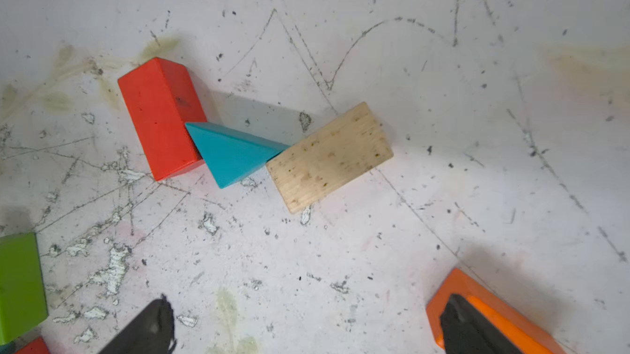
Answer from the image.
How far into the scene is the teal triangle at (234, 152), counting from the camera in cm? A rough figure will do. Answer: 17
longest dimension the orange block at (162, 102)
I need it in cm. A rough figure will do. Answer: 6
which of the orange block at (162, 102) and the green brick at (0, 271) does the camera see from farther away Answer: green brick
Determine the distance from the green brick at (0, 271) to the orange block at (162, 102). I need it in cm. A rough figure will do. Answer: 16
